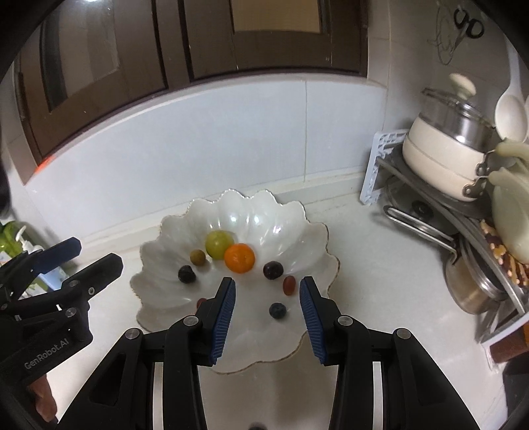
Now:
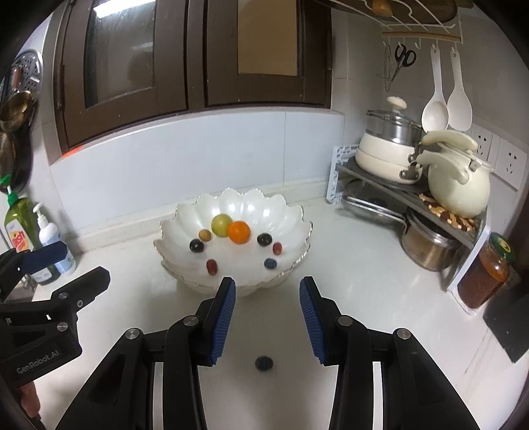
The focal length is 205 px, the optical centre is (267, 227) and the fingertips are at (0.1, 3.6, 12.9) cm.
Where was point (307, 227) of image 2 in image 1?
[333, 261]
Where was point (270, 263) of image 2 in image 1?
[276, 312]
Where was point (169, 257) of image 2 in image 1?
[150, 297]
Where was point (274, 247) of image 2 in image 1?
[285, 283]
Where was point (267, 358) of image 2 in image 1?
[260, 427]
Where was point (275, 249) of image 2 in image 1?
[286, 286]
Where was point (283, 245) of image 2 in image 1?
[298, 282]
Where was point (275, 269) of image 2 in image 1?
[283, 318]
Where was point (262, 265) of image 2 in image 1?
[267, 310]
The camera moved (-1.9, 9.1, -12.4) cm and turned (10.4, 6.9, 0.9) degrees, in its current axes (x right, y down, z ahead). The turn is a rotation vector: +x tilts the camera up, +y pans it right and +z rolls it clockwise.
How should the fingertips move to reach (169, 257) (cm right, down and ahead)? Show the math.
Same point in image 1: (150, 297)
Lens distortion: too large to triangulate
Estimated depth ≈ 31.9 cm
Right of the camera ≈ -16.9 cm
Down from the camera ≈ 5.2 cm
Offset = (right, down, depth) - fingertips = (-16.9, 5.2, 31.9) - (0.1, 3.6, 12.9) = (-17.0, 1.6, 19.0) cm
Between the fingers? no
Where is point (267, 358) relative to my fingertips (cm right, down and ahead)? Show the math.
Same point in image 1: (260, 427)
Lens distortion: too large to triangulate
Estimated depth ≈ 22.2 cm
Right of the camera ≈ 0.0 cm
Down from the camera ≈ 16.8 cm
Offset = (right, down, depth) - fingertips = (0.0, 16.8, 22.2) - (0.1, 3.6, 12.9) = (-0.1, 13.2, 9.3) cm
Between the fingers? no
